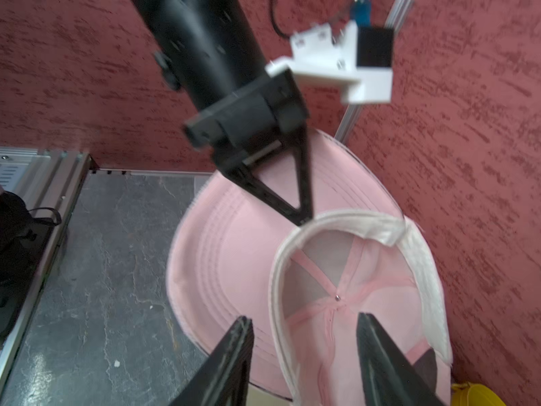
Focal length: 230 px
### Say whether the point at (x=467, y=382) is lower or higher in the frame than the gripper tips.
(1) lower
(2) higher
1

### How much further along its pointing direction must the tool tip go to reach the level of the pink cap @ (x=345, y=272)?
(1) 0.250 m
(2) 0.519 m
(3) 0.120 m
3

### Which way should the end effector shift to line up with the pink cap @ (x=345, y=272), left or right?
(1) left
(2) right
2

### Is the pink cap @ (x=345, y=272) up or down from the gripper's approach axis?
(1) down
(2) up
1

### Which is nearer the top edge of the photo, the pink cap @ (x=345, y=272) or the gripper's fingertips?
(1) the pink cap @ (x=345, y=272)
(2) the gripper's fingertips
1

